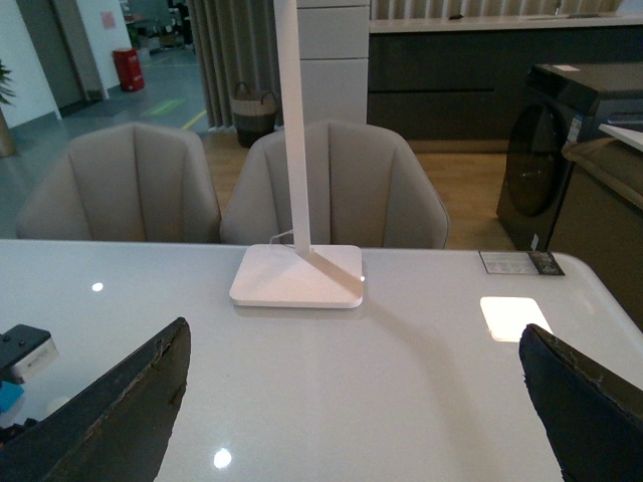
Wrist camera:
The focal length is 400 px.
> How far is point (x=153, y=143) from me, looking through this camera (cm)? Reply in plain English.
The depth of point (x=153, y=143) is 95.6 centimetres.
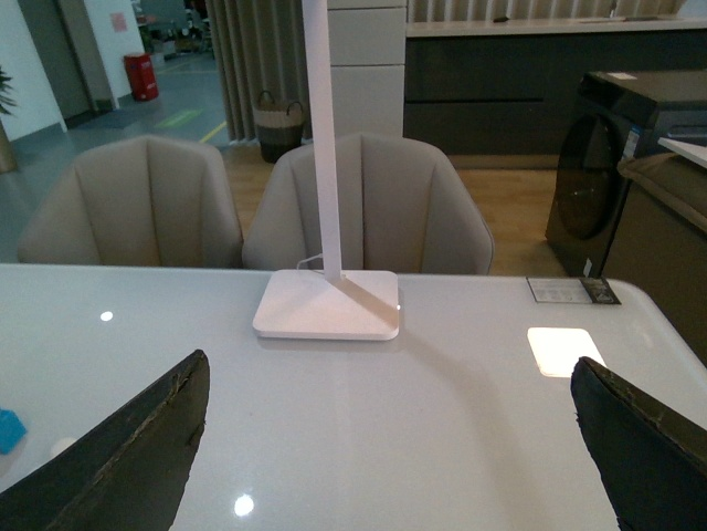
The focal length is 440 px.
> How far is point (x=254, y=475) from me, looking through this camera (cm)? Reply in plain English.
The depth of point (x=254, y=475) is 48.5 centimetres.
